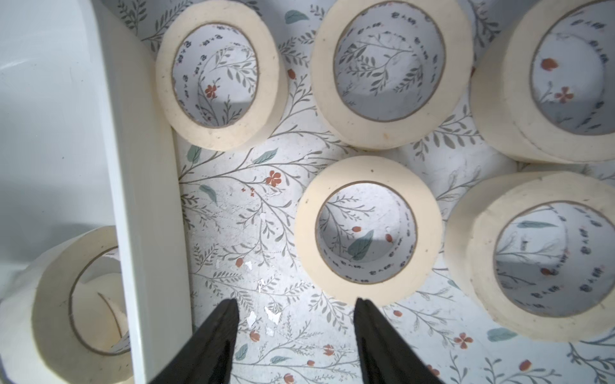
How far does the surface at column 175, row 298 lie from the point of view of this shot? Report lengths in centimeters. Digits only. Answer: 20.2
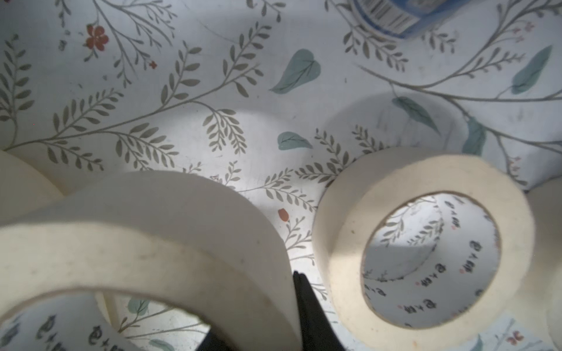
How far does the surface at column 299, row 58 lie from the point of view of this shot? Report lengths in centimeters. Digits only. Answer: 11.9
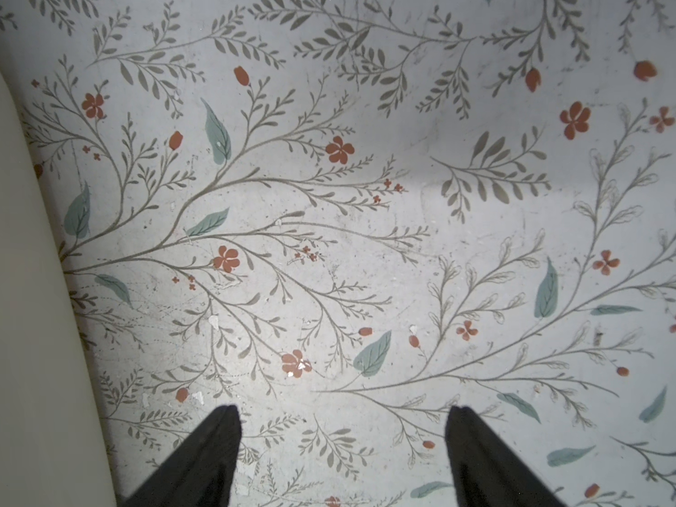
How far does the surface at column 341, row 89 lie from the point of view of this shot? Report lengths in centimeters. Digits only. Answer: 16.6
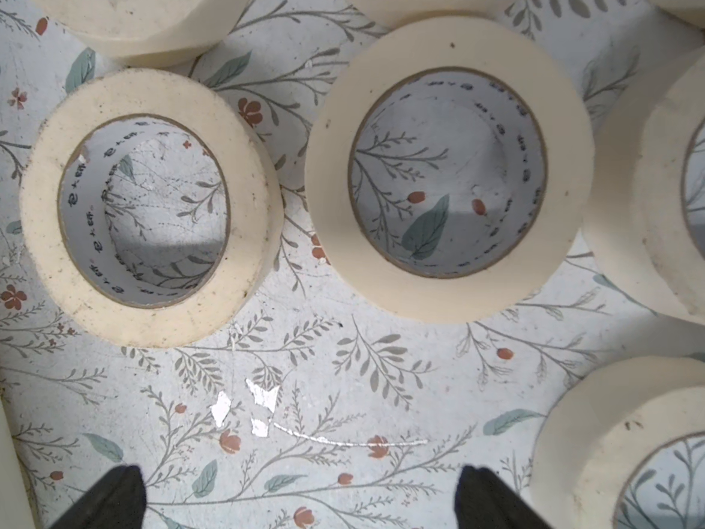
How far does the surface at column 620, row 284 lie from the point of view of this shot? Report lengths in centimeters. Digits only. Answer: 21.3
